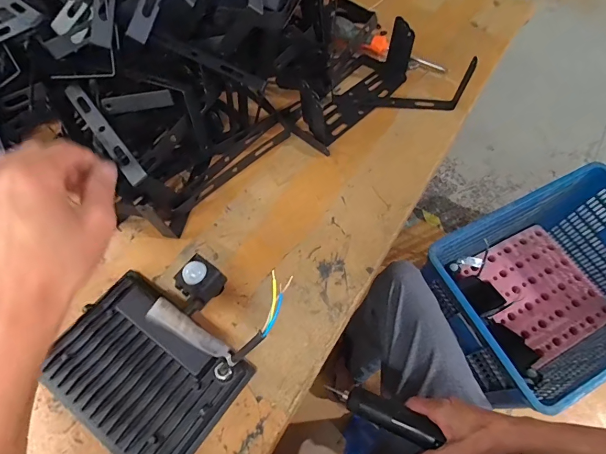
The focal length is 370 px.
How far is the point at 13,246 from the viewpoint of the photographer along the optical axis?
0.756 ft

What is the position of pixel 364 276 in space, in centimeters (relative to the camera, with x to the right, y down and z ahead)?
(7.1, 5.6, 41.7)

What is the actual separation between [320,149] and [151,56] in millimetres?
239

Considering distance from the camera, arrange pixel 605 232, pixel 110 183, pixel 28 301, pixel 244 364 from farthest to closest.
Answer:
pixel 605 232, pixel 244 364, pixel 110 183, pixel 28 301

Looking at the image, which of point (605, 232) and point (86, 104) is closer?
point (86, 104)

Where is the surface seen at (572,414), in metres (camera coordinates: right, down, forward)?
(0.779, 0.541, 1.024)

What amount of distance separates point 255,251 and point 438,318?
0.40 meters

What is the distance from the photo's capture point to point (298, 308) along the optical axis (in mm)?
401

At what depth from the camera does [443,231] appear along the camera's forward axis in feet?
4.29

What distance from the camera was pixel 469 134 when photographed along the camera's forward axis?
5.125ft

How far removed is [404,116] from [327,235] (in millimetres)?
217

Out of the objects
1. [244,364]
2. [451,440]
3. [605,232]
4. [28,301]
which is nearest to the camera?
[28,301]

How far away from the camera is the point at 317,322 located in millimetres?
394

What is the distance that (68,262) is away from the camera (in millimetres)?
244

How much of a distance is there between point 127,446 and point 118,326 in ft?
0.36

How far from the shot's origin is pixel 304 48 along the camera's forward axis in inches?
19.63

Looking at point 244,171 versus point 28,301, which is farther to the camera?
point 244,171

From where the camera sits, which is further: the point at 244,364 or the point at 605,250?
the point at 605,250

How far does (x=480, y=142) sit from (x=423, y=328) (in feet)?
3.98

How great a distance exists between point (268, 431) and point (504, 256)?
3.629 ft

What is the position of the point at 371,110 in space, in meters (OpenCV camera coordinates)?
(0.101, -0.169, 0.532)

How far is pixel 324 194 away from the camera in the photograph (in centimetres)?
46.8

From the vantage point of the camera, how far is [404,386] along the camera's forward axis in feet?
1.89
